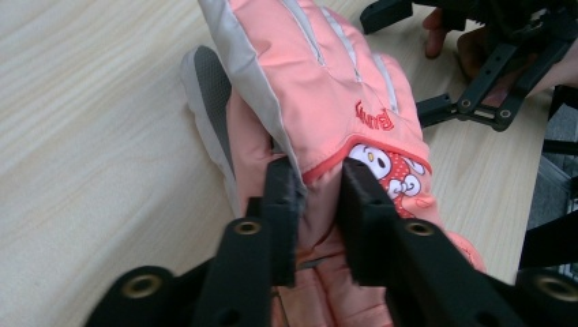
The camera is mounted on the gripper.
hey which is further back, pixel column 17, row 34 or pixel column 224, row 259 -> Pixel column 17, row 34
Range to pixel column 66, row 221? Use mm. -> 144 mm
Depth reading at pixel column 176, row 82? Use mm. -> 186 mm
